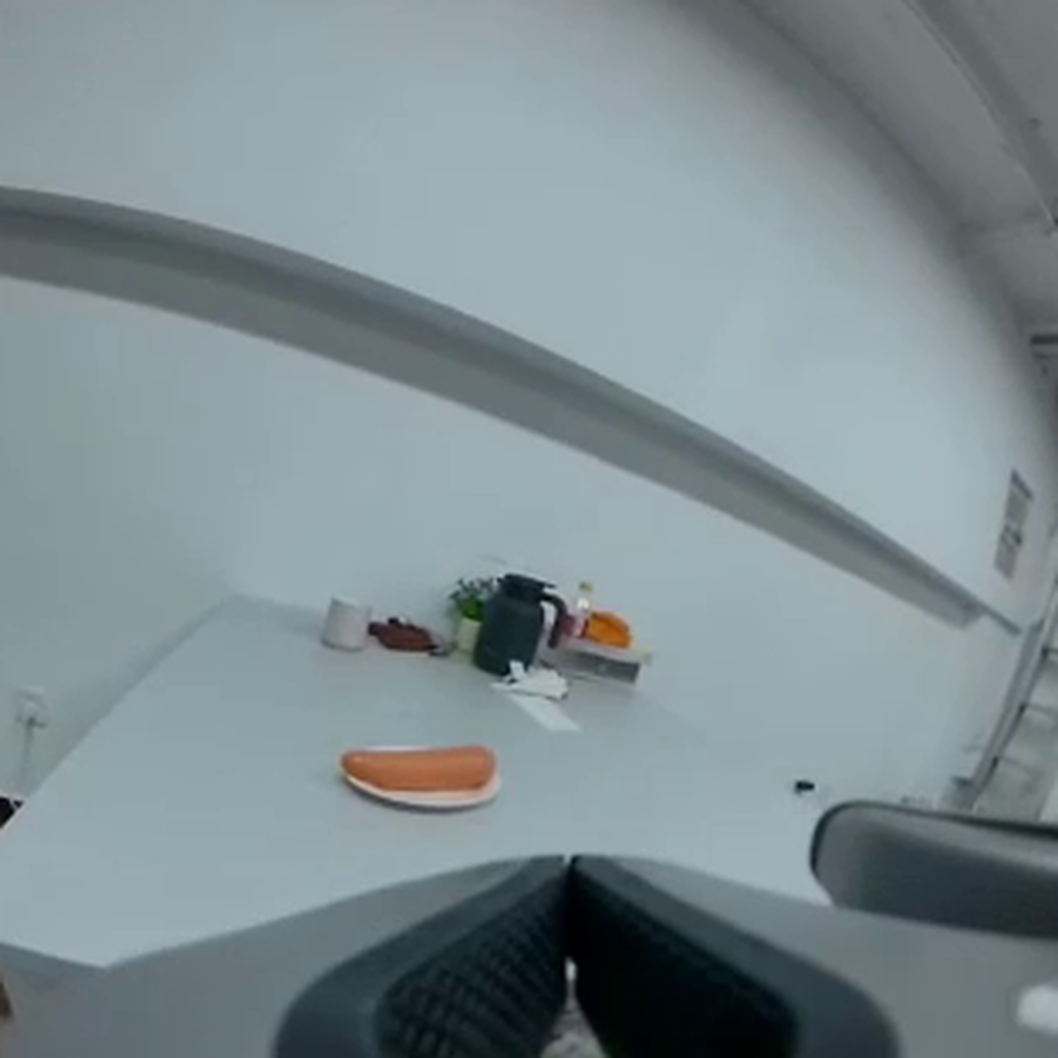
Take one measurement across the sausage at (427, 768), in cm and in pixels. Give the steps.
True span ≈ 15.6 cm
Endpoints: (346, 768), (495, 768)
Apparent span = 495 − 346 = 149 px
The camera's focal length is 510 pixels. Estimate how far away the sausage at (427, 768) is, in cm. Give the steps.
Distance = focal length × true span ÷ apparent span = 510 × 15.6 ÷ 149 = 53.4 cm
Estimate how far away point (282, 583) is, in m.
1.07
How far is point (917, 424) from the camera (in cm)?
165.9
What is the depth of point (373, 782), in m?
0.47
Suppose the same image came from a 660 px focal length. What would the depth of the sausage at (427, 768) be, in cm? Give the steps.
Distance = focal length × true span ÷ apparent span = 660 × 15.6 ÷ 149 = 69.1 cm
